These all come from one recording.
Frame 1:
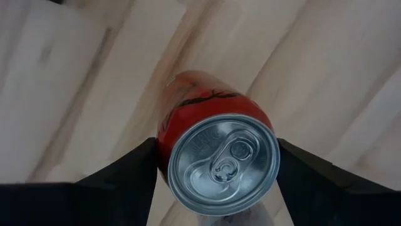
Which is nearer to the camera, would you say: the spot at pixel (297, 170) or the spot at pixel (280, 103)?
The spot at pixel (297, 170)

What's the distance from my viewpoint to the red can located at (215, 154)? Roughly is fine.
88 mm

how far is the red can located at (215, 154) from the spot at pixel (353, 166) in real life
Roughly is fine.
275 mm

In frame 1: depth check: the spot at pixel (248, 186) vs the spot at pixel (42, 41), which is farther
The spot at pixel (42, 41)

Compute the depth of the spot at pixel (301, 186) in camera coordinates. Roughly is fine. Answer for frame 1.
81 mm

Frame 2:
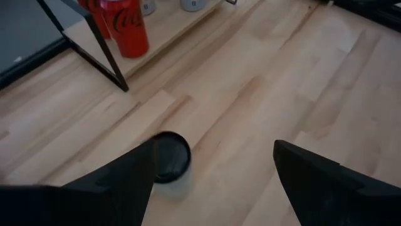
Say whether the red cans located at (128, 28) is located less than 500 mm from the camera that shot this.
Yes

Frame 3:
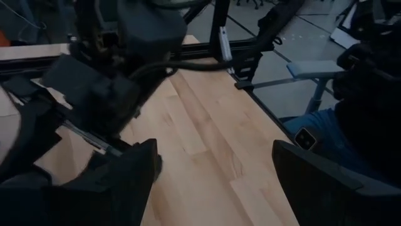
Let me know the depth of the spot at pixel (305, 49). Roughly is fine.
3054 mm

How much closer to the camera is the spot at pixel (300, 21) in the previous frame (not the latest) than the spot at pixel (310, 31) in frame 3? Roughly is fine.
3164 mm

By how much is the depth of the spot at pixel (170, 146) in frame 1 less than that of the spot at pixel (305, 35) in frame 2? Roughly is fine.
442 mm

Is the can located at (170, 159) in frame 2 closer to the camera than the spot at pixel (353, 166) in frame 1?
Yes

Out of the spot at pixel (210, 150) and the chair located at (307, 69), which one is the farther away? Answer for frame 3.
The chair located at (307, 69)

